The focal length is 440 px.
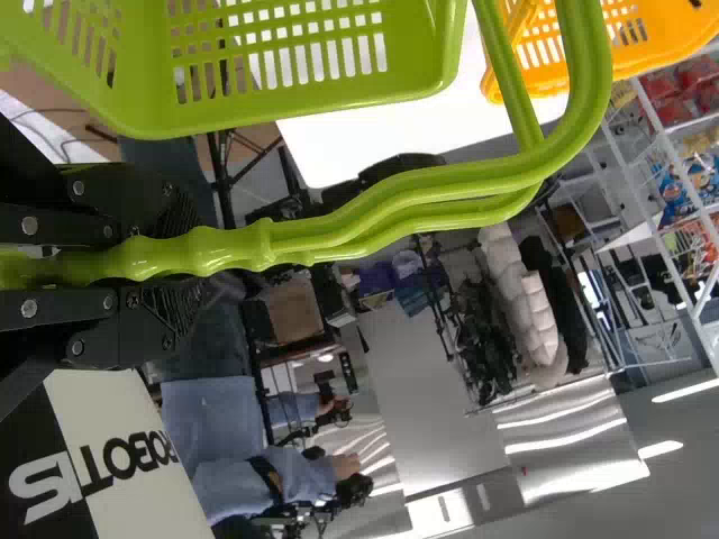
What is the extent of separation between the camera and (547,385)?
3291mm

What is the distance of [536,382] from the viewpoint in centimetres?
333.5

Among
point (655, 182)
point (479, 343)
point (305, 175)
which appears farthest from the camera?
point (479, 343)

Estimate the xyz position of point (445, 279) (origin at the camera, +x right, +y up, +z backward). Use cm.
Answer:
(76.6, -12.1, -389.9)

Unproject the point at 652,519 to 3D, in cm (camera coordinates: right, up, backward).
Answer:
(230.6, -200.0, -343.4)

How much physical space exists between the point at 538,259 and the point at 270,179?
222.3 cm

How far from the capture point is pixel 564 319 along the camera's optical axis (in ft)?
10.567

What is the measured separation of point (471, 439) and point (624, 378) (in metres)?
4.173

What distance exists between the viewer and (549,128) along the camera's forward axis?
2655mm

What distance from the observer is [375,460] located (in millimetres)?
3680

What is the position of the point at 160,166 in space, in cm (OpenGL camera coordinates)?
(-50.6, 25.2, -112.0)

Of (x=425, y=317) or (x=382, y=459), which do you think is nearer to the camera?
(x=382, y=459)

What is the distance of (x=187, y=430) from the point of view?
1.033m

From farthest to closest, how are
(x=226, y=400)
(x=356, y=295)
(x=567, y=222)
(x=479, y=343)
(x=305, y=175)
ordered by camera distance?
(x=356, y=295) → (x=567, y=222) → (x=479, y=343) → (x=226, y=400) → (x=305, y=175)

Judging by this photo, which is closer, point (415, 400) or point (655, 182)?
point (655, 182)

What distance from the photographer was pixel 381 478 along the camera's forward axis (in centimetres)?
364.7

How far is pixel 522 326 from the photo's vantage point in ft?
10.993

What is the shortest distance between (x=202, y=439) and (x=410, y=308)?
3.609 m

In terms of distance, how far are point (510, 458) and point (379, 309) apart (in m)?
2.168

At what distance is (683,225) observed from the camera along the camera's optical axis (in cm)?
145.9

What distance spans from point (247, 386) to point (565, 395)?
126.80 inches

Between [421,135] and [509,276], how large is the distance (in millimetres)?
2620

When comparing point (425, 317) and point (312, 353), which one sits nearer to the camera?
point (312, 353)
